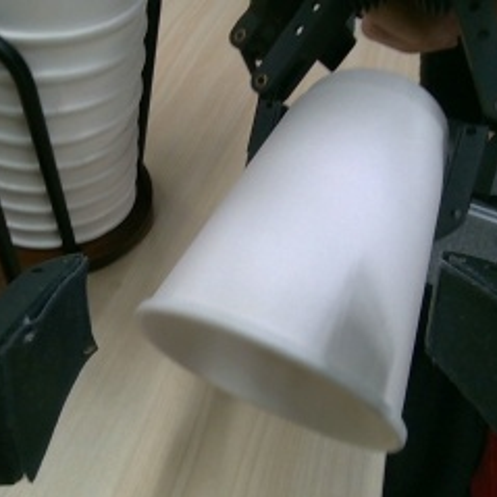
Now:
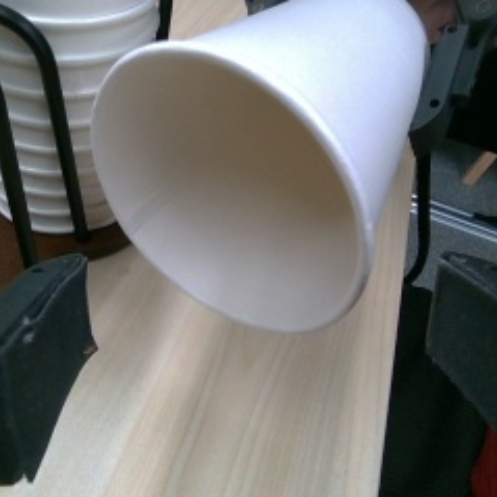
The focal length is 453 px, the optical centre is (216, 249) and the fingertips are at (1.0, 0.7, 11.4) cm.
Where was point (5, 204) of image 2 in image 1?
out of view
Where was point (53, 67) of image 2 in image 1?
[30, 85]
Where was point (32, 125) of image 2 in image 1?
[11, 143]
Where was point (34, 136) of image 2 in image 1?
[14, 153]
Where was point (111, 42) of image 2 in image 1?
[94, 55]
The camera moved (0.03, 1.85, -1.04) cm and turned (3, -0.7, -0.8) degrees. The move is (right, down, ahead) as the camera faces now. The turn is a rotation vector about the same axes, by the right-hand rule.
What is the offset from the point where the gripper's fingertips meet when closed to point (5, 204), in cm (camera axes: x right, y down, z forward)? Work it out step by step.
In image 1: out of view, so can't triangulate
Depth by eye: about 23.2 cm
Right of the camera = (x - centre x) * depth / focal length = (5 - 216) * 23.2 / 453 = -10.8 cm
Down from the camera = (y - centre y) * depth / focal length = (204 - 249) * 23.2 / 453 = -2.3 cm
From the fingertips = (right, down, depth) - fingertips = (-10.8, -2.3, 23.2) - (1.0, 0.7, 11.4) = (-11.8, -3.0, 11.8) cm
If I closed now, would that point be between the fingertips? no
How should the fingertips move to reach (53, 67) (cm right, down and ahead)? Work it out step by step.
In image 1: (30, 85)
Lens distortion: small
Without the rotation = (30, 85) rotated by (-3, 0.7, 0.8) degrees = (42, 110)
Parallax in y = 110 - 67 = 43 px
Pixels from centre = 110 - 249 = -139 px
Depth = (focal length * move down - pixels from centre * move ahead) / parallax = (453 * 1.85 - (-139) * (-1.04)) / 43 = (838.05 - 144.56) / 43 = 693.49 / 43 = 16.1 cm
Right of the camera = (x - centre x) * depth / focal length = (53 - 216) * 16.1 / 453 = -5.8 cm
Down from the camera = (y - centre y) * depth / focal length = (67 - 249) * 16.1 / 453 = -6.5 cm
From the fingertips = (right, down, depth) - fingertips = (-5.8, -6.5, 16.1) - (1.0, 0.7, 11.4) = (-6.8, -7.2, 4.7) cm
If I closed now, would that point be between the fingertips? no
